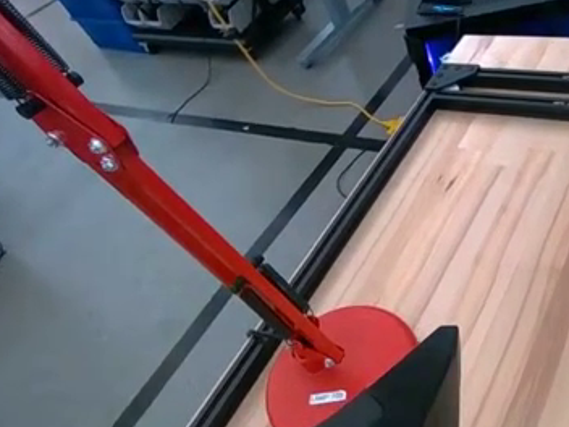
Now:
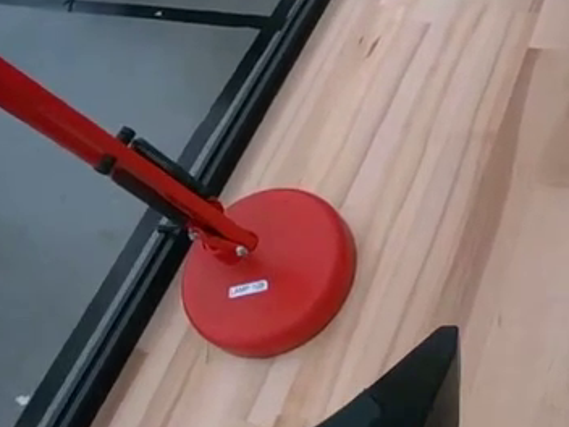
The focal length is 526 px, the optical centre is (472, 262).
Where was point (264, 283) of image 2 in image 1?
[342, 393]
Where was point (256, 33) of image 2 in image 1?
[328, 148]
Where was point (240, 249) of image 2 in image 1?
[327, 361]
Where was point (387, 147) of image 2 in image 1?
[460, 275]
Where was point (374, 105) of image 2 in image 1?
[450, 236]
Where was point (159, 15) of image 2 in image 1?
[246, 129]
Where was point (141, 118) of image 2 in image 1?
[216, 217]
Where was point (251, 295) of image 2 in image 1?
[330, 403]
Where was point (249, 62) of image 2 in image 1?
[319, 175]
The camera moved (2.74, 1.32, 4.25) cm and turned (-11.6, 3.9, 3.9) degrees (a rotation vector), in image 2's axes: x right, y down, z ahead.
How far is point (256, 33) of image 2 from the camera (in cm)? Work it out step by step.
In image 1: (328, 148)
Lens distortion: small
With the camera's turn undone = (328, 148) rotated by (11.6, -3.9, -3.9) degrees = (265, 38)
Parallax in x = 265 - 256 = 9 px, too small to triangulate
Estimated depth ~ 202.7 cm
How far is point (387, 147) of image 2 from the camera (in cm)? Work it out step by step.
In image 1: (460, 275)
Lens distortion: small
With the camera's turn undone = (460, 275) rotated by (11.6, -3.9, -3.9) degrees = (421, 169)
Parallax in x = 421 - 387 = 34 px
Pixels from centre = 421 - 472 = -51 px
Depth = (focal length * move right - pixels from centre * move ahead) / parallax = (526 * 2.74 - (-51) * 4.25) / 34 = (1441.24 - (-216.75)) / 34 = 1657.99 / 34 = 48.8 cm
